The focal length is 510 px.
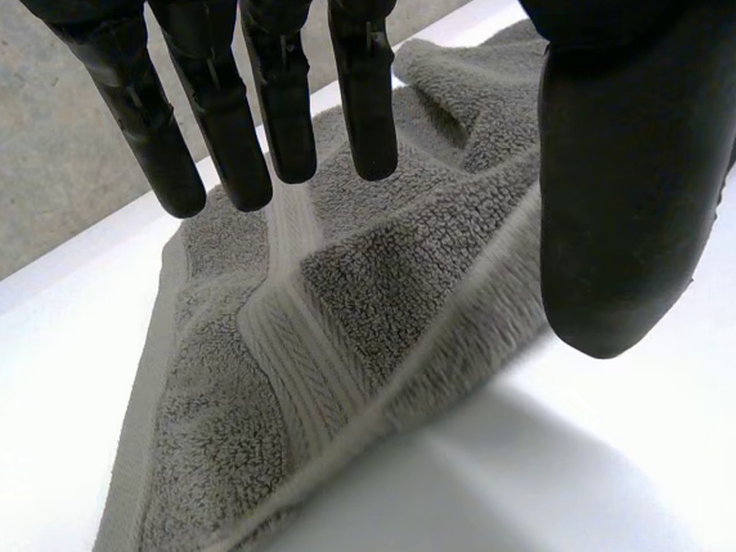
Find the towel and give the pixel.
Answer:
[327, 348]

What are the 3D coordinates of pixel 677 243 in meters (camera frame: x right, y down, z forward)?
(0.043, -0.005, 0.070)

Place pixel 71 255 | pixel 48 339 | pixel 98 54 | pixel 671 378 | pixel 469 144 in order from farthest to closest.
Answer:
pixel 71 255, pixel 48 339, pixel 469 144, pixel 671 378, pixel 98 54

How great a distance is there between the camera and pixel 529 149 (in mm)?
221

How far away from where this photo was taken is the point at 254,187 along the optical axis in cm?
15.3

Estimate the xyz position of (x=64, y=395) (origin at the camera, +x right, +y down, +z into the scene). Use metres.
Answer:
(-0.171, 0.068, 0.282)

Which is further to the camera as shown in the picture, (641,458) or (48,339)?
(48,339)

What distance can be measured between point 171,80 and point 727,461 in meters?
0.65

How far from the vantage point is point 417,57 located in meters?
0.34

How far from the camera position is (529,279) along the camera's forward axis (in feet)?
0.54

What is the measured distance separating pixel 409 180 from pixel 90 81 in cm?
49.5

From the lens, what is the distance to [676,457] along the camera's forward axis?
0.12 meters

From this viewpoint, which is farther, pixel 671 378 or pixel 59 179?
pixel 59 179

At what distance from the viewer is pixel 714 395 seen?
0.422 ft

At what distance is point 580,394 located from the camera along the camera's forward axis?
0.14 metres

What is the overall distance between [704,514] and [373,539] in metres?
0.08

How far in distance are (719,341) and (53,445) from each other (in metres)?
0.28

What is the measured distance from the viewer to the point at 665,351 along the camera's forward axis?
0.14m
